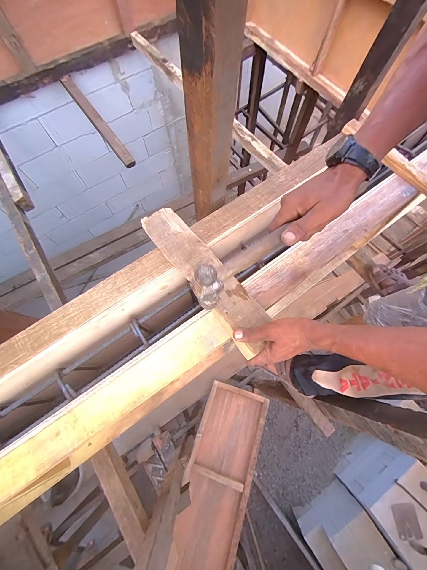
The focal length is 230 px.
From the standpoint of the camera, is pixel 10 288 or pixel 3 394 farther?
pixel 10 288

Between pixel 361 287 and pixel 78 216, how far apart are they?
2.477m

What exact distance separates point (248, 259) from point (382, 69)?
64.4 cm

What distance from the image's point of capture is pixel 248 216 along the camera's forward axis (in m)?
0.504

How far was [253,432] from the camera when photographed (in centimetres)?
153.0

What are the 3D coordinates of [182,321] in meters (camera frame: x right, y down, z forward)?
(-0.064, 0.076, 0.482)

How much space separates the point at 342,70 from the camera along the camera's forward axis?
110.1 centimetres

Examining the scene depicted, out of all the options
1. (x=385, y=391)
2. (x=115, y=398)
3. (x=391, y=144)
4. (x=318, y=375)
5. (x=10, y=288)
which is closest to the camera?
(x=391, y=144)

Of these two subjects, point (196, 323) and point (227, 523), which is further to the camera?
point (227, 523)

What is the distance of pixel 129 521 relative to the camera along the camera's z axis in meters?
0.648

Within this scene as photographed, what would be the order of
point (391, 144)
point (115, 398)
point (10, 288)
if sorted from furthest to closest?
point (10, 288)
point (115, 398)
point (391, 144)

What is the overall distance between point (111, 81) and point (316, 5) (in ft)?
3.805

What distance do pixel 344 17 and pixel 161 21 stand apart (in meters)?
1.128

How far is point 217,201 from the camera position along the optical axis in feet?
1.757

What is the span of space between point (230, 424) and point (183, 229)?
1551 mm

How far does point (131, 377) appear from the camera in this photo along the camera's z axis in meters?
0.400

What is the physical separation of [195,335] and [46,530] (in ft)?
6.066

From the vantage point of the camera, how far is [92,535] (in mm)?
1350

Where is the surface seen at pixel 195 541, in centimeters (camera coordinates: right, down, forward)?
(-9.9, 144.0, 131.5)

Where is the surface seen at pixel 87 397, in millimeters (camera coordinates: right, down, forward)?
(-210, 187, 392)

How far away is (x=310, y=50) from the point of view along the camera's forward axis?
120.8cm

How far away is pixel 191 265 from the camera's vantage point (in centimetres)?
44.8

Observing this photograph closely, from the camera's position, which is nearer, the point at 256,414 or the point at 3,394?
the point at 3,394
